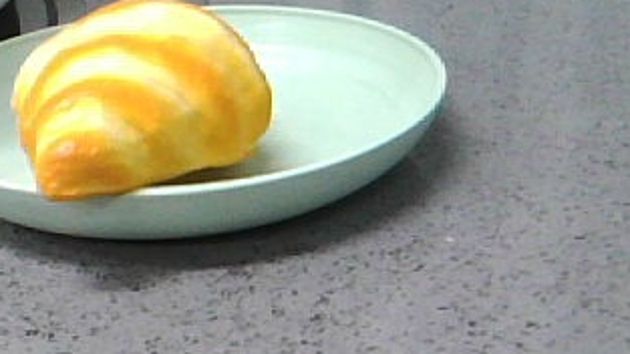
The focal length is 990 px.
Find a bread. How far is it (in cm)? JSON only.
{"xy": [145, 93], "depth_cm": 28.3}
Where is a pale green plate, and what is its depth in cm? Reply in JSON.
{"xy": [357, 83], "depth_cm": 40.0}
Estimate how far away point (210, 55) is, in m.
0.303
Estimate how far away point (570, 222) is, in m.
0.311
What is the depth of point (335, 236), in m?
0.314
